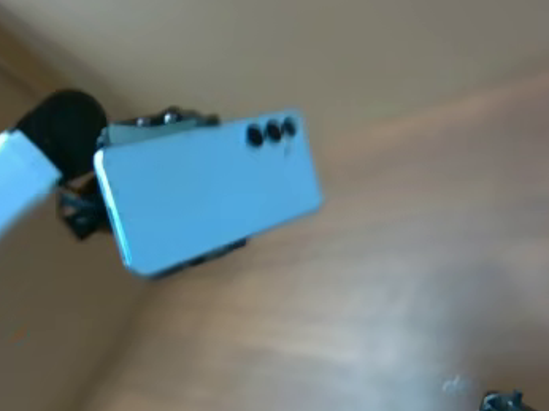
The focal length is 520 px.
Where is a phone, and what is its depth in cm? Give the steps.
Position in the image: (207, 184)
Endpoints: (196, 128), (223, 248)
Span in the image = √((223 - 196)² + (248 - 128)²) = 123 px
Actual span ≈ 7.3 cm
Distance from the camera = focal length × actual span / span in the image = 520 × 7.3 / 123 = 30.9 cm
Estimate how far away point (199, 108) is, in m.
0.97
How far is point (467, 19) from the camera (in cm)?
58.7
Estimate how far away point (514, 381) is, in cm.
40.2
